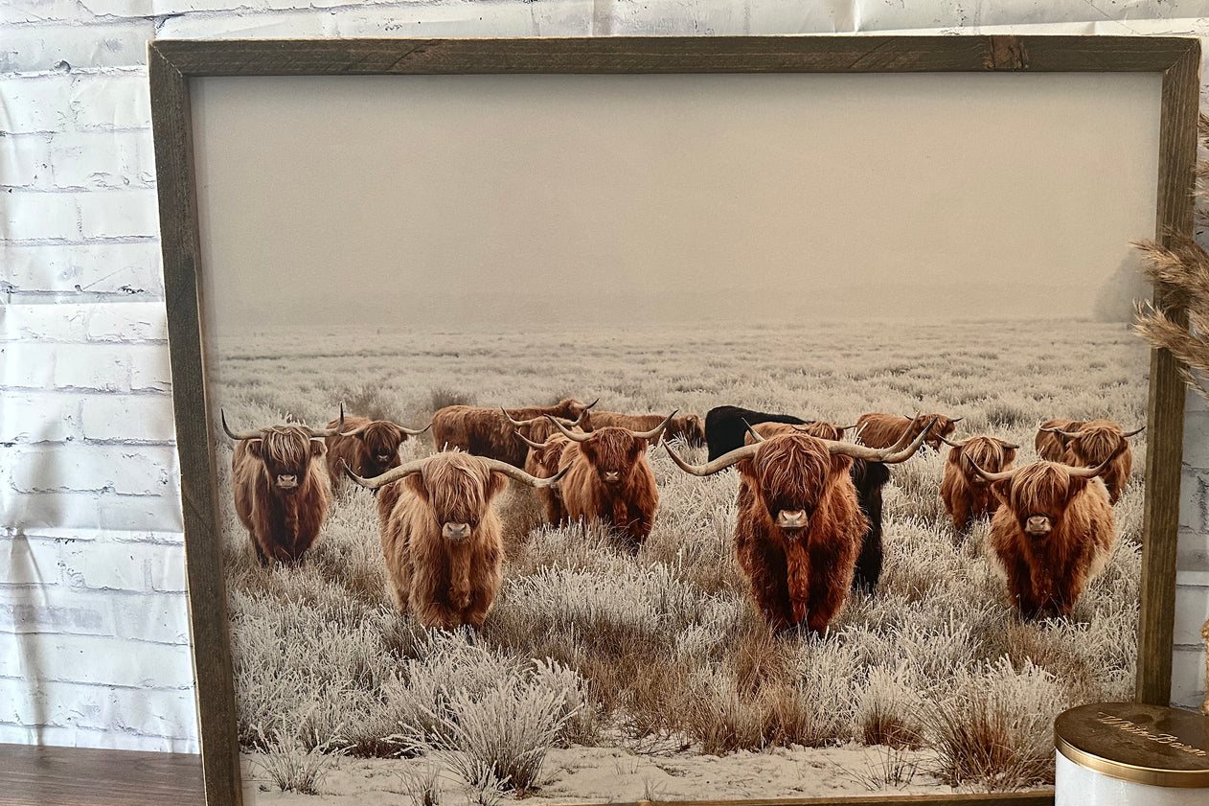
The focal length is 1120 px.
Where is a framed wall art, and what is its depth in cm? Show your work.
Position in the image: (665, 426)
Edge pixels: (183, 469), (1179, 385)
Apparent size = sqrt((1179 - 183)^2 + (469 - 385)^2) = 1000 px
Physical size: about 54.4 cm
Distance = focal length * physical size / apparent size = 1120 * 54.4 / 1000 = 60.9 cm
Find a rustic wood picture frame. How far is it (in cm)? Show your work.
Position in the image: (631, 61)
Edge pixels: (183, 510), (1188, 227)
Apparent size = sqrt((1188 - 183)^2 + (510 - 227)^2) = 1044 px
Physical size: about 55.6 cm
Distance = focal length * physical size / apparent size = 1120 * 55.6 / 1044 = 59.6 cm
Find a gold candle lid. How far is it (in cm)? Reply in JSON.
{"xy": [1151, 744], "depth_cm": 55.2}
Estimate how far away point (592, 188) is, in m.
0.599
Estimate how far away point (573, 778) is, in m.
0.622
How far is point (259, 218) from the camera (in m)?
0.593
